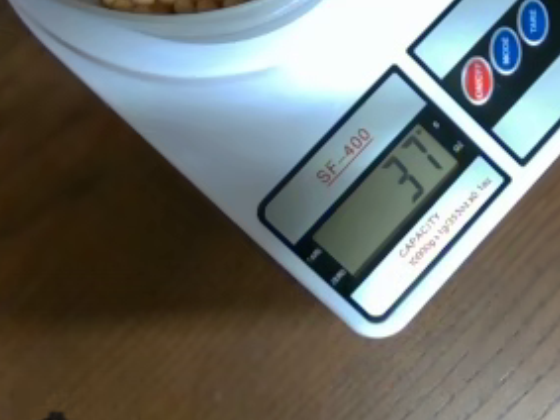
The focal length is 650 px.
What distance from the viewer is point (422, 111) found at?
0.211m

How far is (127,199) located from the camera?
239mm

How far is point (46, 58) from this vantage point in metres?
0.249

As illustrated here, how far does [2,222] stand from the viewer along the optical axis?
0.243 metres

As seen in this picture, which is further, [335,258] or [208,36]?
[335,258]

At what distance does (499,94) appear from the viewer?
0.692ft

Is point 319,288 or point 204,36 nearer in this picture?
point 204,36

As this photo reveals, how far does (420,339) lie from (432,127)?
74mm

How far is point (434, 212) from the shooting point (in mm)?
209

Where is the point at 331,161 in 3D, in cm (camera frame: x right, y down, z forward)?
(1.8, -1.6, 21.2)

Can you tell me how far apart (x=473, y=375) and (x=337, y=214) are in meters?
0.075

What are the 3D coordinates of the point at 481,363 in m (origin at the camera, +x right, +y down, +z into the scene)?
(0.071, 0.054, 0.217)

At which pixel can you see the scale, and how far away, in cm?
[414, 179], 21.0 cm

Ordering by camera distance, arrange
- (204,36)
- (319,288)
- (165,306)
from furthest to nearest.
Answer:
(165,306), (319,288), (204,36)

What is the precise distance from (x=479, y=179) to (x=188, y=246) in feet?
0.340

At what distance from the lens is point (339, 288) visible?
209 mm

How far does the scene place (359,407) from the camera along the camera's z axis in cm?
22.0

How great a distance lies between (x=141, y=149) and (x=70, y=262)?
1.81 inches
